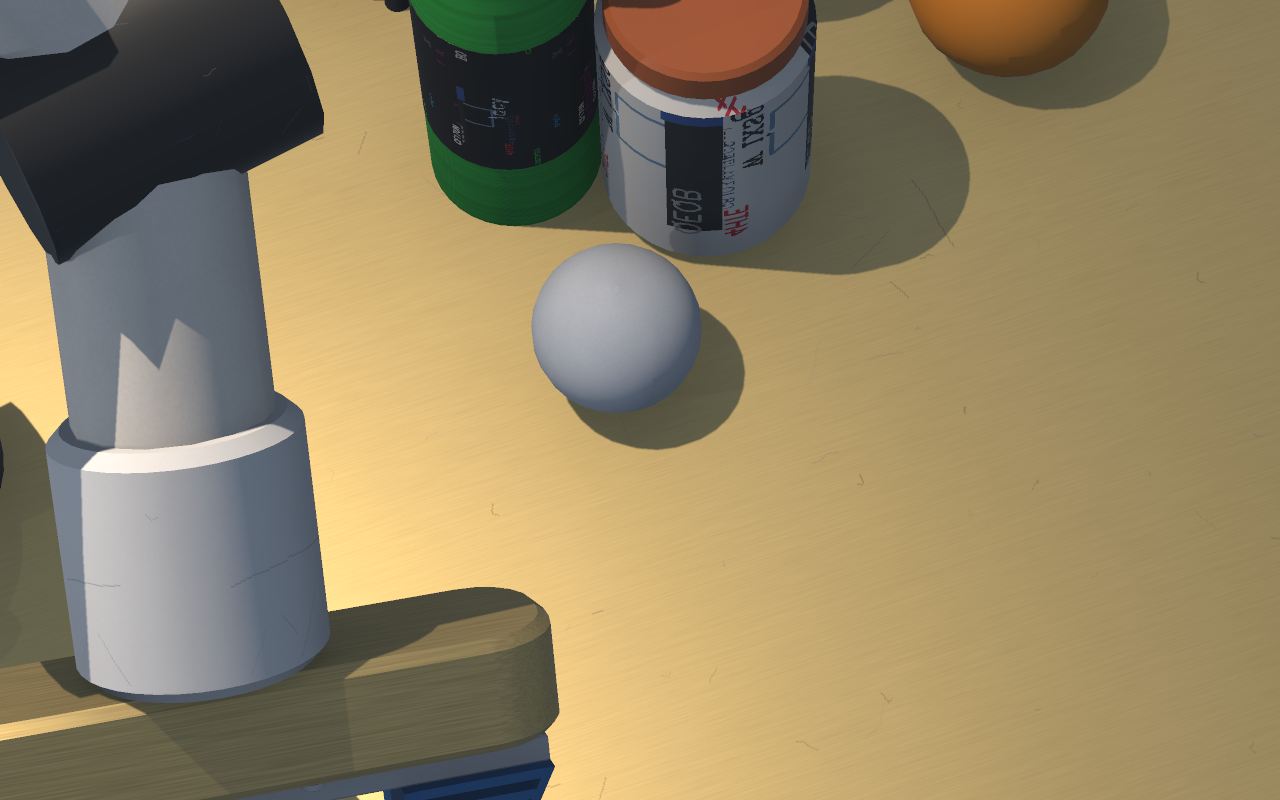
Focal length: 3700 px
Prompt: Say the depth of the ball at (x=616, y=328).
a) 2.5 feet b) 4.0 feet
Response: b

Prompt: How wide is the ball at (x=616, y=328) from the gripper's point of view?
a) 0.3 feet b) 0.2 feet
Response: b

